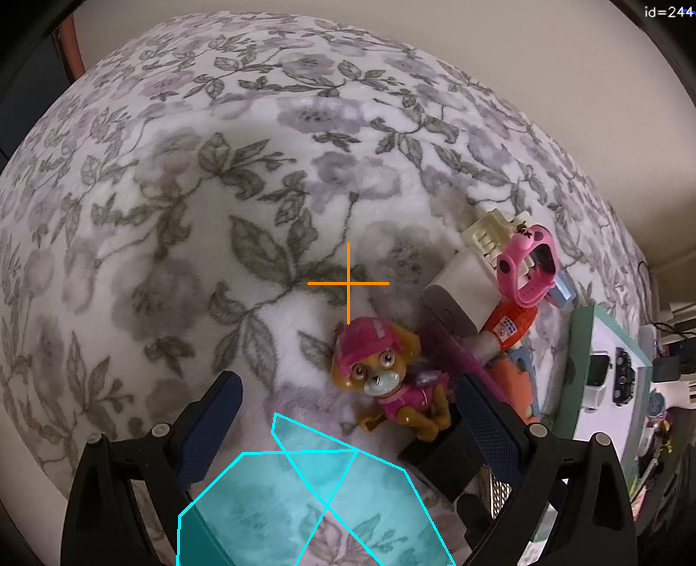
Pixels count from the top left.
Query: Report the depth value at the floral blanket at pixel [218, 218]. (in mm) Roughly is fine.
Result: That's 155 mm.
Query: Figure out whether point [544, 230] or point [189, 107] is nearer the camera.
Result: Point [544, 230], I think.
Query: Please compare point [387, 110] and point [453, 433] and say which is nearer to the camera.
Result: That would be point [453, 433].
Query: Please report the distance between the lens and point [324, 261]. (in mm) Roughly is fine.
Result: It's 162 mm away.
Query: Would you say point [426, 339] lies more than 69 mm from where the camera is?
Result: yep
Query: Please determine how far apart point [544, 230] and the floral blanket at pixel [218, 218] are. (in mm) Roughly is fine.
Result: About 207 mm apart.
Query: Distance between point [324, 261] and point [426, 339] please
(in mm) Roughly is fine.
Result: roughly 78 mm
